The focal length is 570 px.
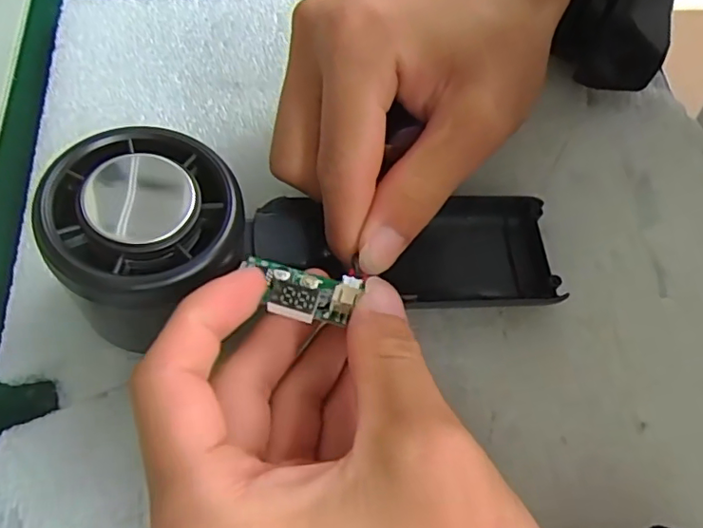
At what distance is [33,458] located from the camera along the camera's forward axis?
0.178 metres

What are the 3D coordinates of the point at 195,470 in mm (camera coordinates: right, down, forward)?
(-31, 41, 112)

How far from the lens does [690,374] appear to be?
0.197 m

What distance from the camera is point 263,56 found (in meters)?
0.248

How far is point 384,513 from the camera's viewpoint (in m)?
0.108

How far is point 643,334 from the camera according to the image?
202 mm

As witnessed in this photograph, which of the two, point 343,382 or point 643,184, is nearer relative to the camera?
point 343,382

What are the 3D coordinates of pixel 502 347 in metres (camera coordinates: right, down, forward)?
(0.054, 0.030, 0.203)

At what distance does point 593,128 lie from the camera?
23.8cm

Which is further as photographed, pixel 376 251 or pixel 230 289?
pixel 376 251

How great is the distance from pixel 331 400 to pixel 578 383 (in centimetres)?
9.0

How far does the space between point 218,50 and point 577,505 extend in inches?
8.91

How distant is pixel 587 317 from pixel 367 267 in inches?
3.49

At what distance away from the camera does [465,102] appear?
0.164 meters

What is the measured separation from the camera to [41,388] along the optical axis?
198 mm

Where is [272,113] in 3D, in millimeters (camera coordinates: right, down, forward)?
(-33, -63, 238)

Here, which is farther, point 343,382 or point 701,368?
point 701,368

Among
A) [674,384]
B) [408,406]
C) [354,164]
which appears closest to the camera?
[408,406]

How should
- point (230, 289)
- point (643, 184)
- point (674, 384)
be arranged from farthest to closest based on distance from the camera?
point (643, 184) → point (674, 384) → point (230, 289)

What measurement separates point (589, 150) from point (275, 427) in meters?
0.169

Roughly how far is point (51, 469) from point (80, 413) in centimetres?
1.8

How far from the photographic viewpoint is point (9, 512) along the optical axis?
0.174m

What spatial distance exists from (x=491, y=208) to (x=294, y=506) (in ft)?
0.457
